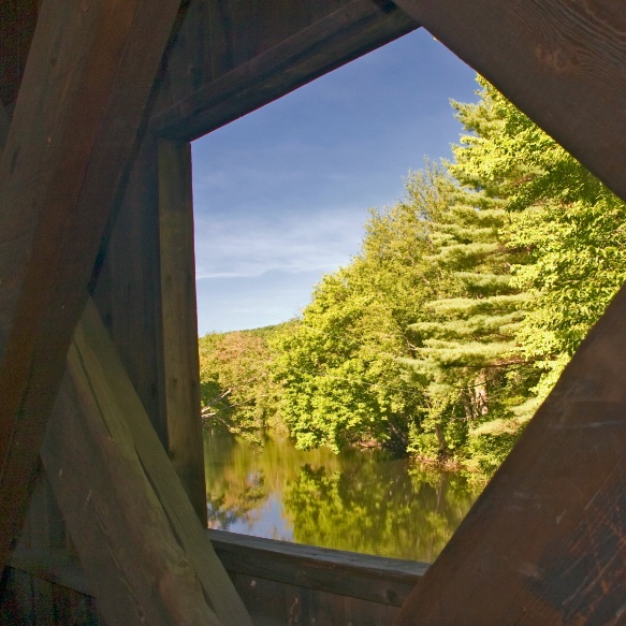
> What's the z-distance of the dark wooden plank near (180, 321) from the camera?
about 3.46 metres
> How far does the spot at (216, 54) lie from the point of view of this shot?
about 3.41 metres
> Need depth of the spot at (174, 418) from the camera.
about 3.45 metres
